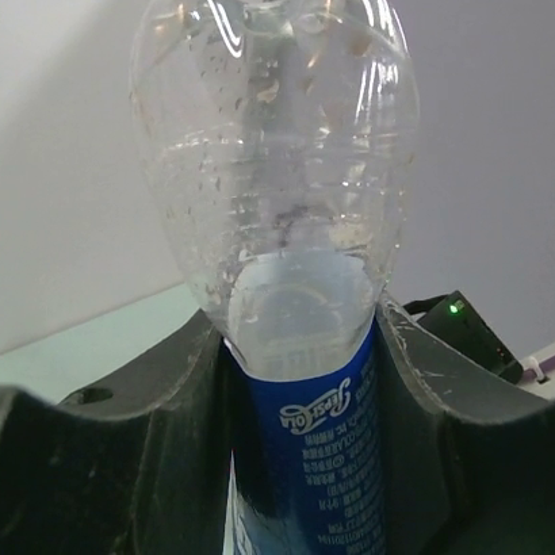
Prompt: After applying np.flipud to the image, which would appear higher, the bottle near (x=248, y=210) or the blue label near (x=317, y=425)?
Response: The blue label

Prompt: If you scatter-plot the objects' pixel coordinates on matplotlib's default y-up axes without inverting them, which of the blue label near (x=317, y=425) or the bottle near (x=248, y=210) is plotted lower?
Response: The bottle

